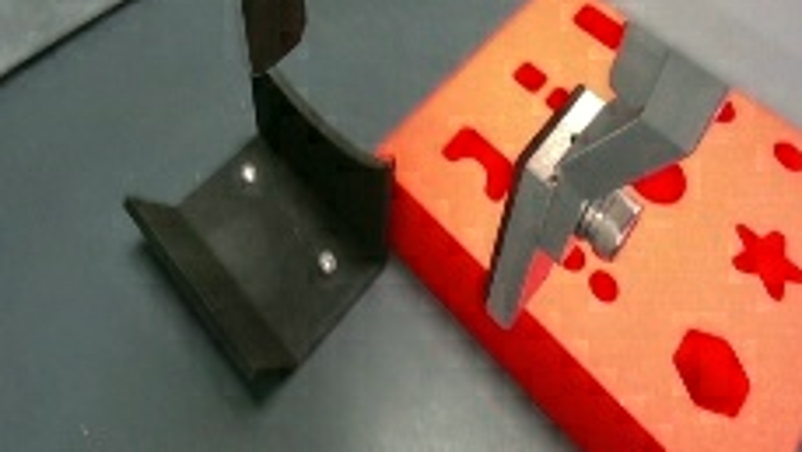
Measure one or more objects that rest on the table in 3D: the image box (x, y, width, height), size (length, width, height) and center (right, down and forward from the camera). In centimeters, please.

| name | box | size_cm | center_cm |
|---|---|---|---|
| black metal bracket | [126, 74, 266, 304] | [11.7, 10.6, 5.9] | [-8.4, 0.4, 31.7] |

